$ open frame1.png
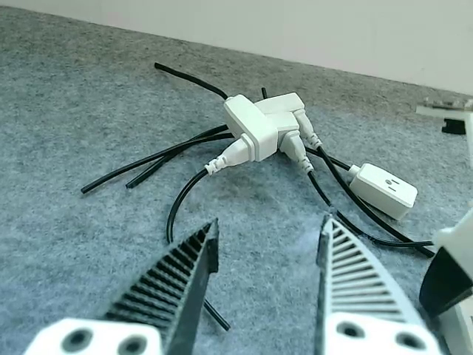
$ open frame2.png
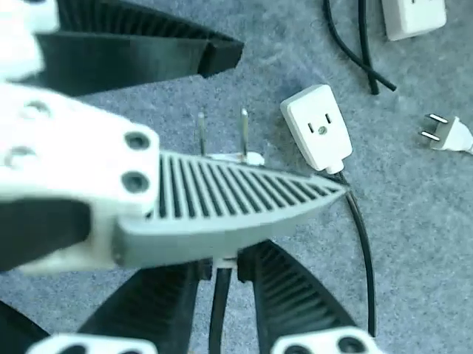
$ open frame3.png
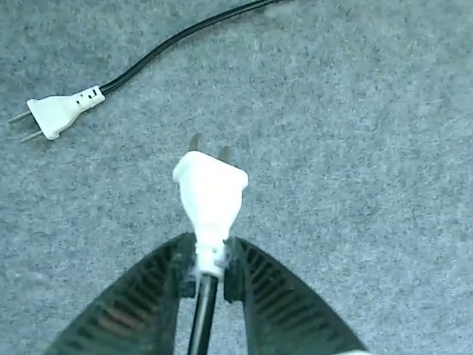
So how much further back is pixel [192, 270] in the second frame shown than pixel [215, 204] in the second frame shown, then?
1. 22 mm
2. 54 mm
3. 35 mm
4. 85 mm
3

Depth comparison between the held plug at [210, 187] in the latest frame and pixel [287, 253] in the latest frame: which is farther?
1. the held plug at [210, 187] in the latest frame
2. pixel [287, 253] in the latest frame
2

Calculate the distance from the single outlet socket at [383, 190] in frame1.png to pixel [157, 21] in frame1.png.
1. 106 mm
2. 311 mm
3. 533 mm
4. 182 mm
2

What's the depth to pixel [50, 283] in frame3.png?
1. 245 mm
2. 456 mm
1

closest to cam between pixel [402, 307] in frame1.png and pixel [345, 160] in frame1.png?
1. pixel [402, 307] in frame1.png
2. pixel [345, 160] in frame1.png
1

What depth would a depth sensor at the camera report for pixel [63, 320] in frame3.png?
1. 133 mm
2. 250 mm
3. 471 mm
2

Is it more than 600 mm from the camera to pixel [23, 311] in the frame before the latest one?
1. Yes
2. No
2

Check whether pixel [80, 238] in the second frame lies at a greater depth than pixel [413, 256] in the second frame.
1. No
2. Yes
1

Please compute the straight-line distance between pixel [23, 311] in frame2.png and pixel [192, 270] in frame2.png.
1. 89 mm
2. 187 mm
2

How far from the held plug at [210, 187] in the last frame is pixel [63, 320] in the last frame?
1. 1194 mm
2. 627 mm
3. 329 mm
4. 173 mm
4

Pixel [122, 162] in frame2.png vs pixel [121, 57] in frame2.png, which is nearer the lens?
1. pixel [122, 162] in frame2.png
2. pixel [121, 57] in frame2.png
1

